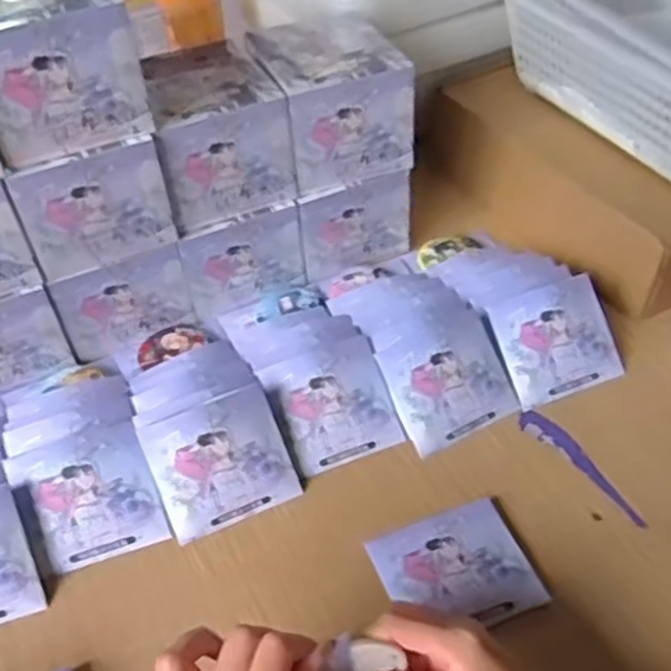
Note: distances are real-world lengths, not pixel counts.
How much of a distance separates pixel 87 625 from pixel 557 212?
20.49 inches

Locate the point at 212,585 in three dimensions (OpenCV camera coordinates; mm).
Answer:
(-82, 167, 509)

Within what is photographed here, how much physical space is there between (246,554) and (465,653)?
18.8 cm

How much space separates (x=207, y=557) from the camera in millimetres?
523

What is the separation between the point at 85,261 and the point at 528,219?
0.406 m

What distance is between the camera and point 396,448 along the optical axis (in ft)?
1.926

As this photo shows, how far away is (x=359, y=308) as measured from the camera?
0.650 m

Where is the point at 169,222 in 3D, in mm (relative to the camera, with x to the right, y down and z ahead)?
(-128, -86, 619)

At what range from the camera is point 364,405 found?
0.585m

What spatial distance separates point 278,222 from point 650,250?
30.2 cm

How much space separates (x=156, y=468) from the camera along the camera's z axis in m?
0.529

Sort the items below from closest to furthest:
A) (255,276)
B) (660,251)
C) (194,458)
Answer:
(194,458)
(660,251)
(255,276)

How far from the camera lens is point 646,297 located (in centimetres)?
64.9

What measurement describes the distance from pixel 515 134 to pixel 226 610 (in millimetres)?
510

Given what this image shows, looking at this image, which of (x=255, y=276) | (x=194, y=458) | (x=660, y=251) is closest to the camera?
(x=194, y=458)

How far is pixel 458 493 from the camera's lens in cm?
55.8

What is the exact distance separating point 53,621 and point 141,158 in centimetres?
32.7

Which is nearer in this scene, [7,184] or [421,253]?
[7,184]

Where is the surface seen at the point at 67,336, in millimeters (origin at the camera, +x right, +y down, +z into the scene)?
(-217, 2, 638)

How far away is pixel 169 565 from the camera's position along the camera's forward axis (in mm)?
522

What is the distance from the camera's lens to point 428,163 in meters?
0.855

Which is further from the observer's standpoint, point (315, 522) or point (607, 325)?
point (607, 325)

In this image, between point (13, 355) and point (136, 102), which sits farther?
point (13, 355)
